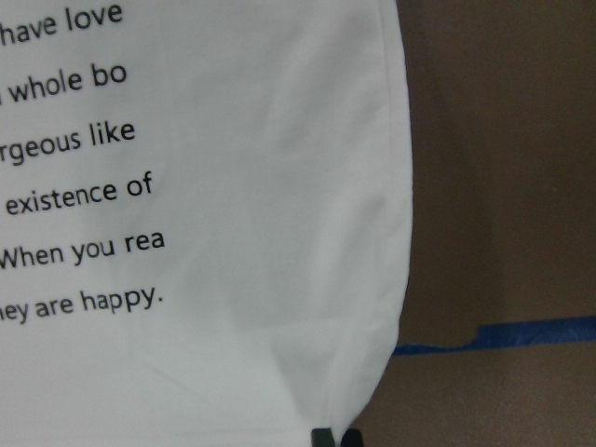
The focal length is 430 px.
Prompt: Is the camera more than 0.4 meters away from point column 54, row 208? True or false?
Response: false

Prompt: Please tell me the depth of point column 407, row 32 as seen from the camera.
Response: 0.161 meters

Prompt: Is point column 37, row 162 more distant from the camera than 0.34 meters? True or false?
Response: false

